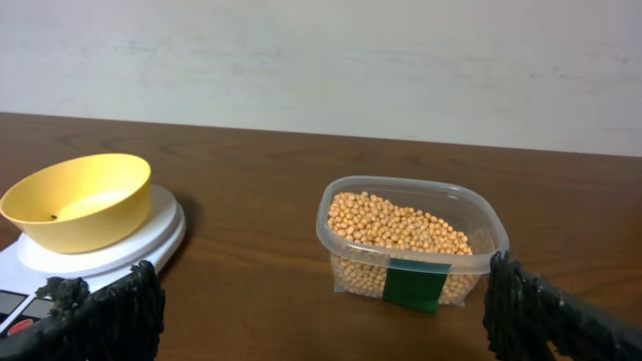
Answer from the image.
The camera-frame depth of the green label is 10.4 inches.
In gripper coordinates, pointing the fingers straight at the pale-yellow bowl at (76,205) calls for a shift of 9.6 inches left and 3.4 inches down.
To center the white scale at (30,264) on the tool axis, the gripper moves 9.9 inches left and 4.5 inches down.
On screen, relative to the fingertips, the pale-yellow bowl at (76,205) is higher.
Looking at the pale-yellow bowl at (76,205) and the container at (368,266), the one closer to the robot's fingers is the container.
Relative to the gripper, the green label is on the right.
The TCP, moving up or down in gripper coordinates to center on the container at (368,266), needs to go 3.9 inches down.
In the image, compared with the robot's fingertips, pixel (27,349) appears lower.
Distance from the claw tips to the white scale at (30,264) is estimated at 12.4 inches.
